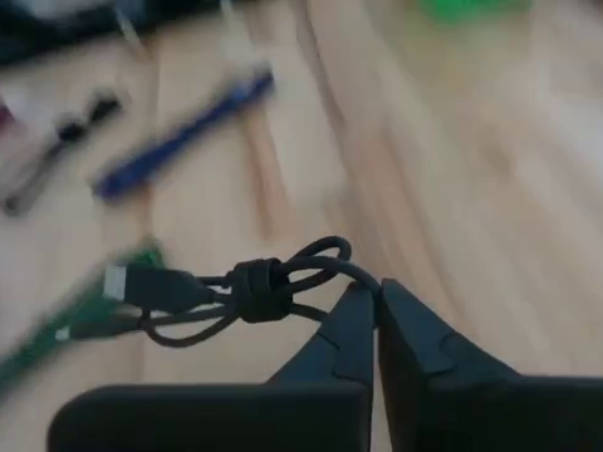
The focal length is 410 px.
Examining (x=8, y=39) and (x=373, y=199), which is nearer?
(x=373, y=199)

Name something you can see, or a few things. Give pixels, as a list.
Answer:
- black USB cable (254, 291)

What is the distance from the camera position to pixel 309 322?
0.21 meters

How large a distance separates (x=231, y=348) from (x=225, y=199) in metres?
0.11

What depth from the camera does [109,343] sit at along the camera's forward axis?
0.24m

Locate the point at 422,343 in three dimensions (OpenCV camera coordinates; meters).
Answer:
(0.021, 0.021, 0.069)

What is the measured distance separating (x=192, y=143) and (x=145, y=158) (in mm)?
37

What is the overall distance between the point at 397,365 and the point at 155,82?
39.1 cm

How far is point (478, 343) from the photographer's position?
0.19 metres

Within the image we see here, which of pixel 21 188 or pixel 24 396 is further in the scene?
pixel 21 188

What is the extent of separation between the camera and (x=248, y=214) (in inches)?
10.63

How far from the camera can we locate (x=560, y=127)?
0.25 m

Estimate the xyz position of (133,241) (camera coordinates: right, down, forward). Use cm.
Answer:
(-11.0, 1.1, 27.8)

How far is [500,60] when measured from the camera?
12.09 inches

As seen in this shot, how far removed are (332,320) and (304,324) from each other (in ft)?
0.46

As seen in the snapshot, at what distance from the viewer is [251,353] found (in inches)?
8.34

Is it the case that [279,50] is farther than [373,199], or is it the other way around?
[279,50]

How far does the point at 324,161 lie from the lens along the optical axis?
0.930 feet
